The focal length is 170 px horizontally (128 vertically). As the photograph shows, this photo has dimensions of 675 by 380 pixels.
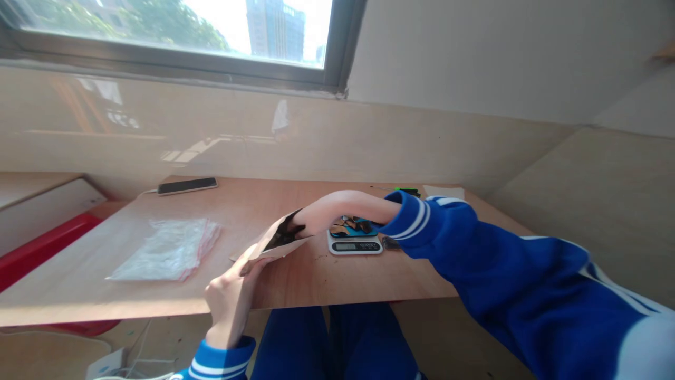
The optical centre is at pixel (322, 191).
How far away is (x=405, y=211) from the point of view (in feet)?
0.548

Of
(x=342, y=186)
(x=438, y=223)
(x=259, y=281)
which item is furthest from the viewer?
(x=342, y=186)

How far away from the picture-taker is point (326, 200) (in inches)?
7.98

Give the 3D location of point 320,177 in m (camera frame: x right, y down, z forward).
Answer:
(-0.006, -0.072, 0.662)

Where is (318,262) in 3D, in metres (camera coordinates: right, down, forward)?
(-0.008, 0.216, 0.384)

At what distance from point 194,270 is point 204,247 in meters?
0.062

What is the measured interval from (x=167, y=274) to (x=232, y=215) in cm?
20.7

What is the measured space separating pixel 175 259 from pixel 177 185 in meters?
0.364

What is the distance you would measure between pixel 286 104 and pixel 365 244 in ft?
4.122

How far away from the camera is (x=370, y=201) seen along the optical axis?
0.186 m

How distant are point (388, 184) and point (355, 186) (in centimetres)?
13.3

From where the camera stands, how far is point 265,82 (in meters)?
0.442

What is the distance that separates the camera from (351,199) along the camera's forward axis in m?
0.186

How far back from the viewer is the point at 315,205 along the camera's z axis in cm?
21.5

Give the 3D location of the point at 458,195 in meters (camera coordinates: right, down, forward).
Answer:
(0.563, 0.022, 0.695)

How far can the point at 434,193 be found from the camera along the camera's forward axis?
713mm

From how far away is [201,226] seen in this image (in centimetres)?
41.8

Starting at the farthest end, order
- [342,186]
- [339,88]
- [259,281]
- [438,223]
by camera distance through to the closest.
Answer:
[342,186] > [339,88] > [259,281] > [438,223]

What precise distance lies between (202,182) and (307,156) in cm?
40.4

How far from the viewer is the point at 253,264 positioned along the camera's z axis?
303mm

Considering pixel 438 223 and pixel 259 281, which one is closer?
pixel 438 223

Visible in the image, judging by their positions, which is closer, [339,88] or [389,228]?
[389,228]
